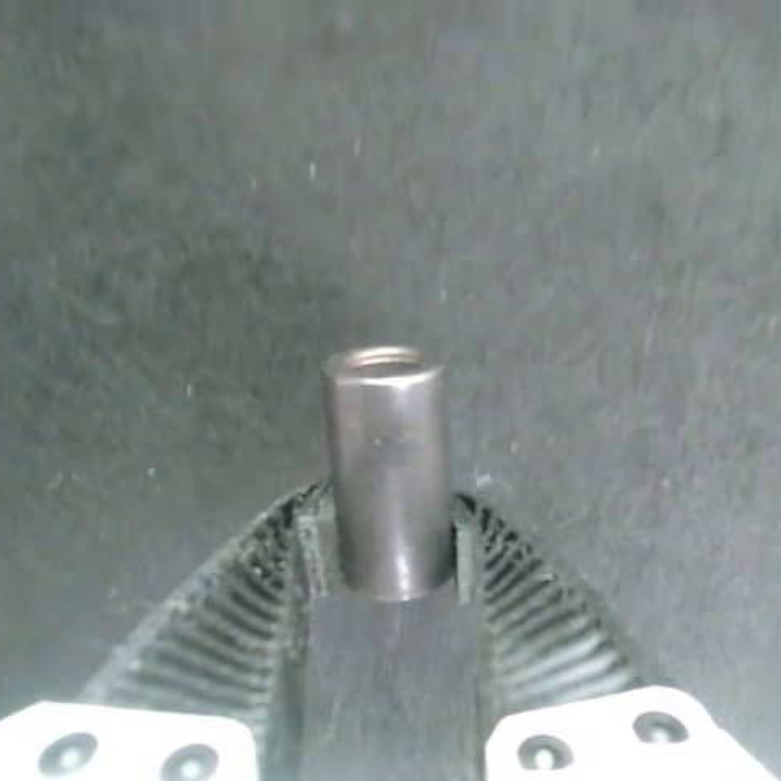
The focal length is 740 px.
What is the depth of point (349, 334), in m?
0.155
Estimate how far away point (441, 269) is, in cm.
15.5
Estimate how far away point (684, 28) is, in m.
0.151
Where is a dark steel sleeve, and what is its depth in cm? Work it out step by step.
Pixel: (383, 394)
Endpoints: (332, 478), (447, 470)
Span in pixels = √((447 − 332)² + (478 − 470)²) = 115 px
Physical span ≈ 1.8 cm
Depth = focal length × physical span / span in pixels = 740 × 1.8 / 115 = 11.6 cm
